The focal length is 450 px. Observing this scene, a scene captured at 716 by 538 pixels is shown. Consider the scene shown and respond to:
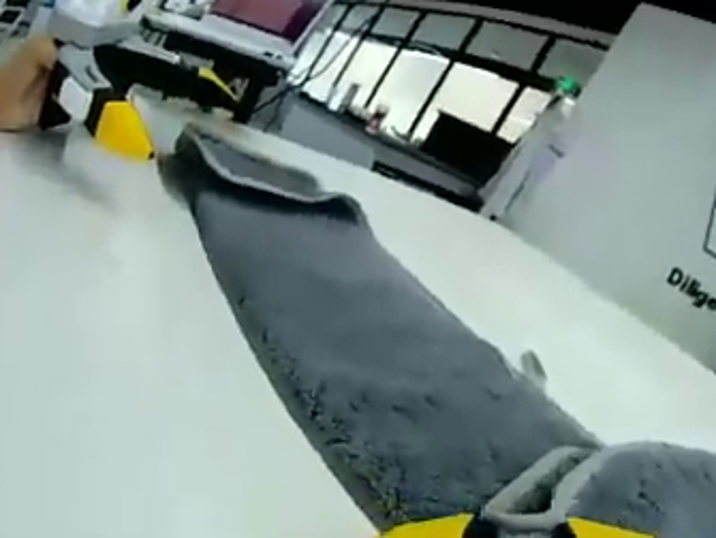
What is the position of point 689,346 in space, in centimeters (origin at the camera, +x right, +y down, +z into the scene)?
(186.0, 43.1, 204.8)

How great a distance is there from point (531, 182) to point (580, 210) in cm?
37.4

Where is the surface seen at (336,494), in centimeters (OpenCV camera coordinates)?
(-1.1, 7.5, 14.2)

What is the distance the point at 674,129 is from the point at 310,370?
2938 mm

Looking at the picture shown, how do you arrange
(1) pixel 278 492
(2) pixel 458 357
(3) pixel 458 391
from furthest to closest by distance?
1. (2) pixel 458 357
2. (3) pixel 458 391
3. (1) pixel 278 492

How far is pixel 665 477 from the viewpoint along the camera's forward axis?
5.46 inches

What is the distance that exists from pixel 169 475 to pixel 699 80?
10.445ft

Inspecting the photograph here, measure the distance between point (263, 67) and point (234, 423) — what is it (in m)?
0.60

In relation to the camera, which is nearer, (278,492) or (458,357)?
(278,492)

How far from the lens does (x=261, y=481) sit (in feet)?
0.44

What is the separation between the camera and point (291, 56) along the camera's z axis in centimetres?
61.4

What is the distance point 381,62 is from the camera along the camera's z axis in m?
5.28

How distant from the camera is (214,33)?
51.4 cm

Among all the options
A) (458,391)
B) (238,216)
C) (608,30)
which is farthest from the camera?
(608,30)

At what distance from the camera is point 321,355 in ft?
0.66

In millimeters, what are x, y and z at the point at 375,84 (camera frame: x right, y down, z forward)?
(81, -2253, 5274)

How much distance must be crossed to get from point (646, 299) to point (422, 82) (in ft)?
11.47

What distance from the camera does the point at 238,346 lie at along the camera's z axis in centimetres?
19.9

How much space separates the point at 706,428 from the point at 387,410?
1.363ft

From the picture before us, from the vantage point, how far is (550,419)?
0.727 feet

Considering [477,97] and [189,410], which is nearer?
[189,410]

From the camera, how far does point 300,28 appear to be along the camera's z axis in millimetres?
608

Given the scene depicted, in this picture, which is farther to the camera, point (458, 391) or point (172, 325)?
point (458, 391)
